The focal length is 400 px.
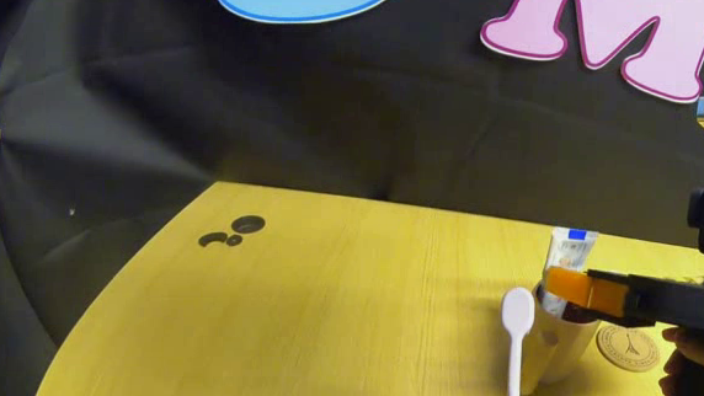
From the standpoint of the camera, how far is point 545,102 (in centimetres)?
49.1

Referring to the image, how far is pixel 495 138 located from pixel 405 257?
0.235m

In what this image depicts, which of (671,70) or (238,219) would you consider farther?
(238,219)

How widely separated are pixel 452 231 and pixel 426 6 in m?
0.381

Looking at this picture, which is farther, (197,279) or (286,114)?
(286,114)

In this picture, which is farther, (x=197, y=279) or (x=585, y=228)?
(x=585, y=228)

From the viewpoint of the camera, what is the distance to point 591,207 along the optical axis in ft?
1.861

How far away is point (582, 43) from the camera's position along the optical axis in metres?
0.425

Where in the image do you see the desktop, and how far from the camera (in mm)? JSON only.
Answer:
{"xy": [260, 384], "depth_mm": 335}

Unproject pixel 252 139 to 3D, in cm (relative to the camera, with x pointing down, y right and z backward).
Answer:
(-10.7, -16.6, -62.3)

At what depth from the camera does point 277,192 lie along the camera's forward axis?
0.697 m

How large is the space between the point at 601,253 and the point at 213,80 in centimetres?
69.8

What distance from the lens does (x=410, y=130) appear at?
0.570m

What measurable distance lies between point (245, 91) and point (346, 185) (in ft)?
0.797

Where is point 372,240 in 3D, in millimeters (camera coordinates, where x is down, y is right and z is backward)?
(69, 29, -570)

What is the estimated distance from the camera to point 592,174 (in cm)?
53.5

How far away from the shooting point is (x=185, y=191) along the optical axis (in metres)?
0.670

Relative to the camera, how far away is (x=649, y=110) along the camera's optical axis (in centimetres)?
44.7

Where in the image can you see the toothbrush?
[516,347]
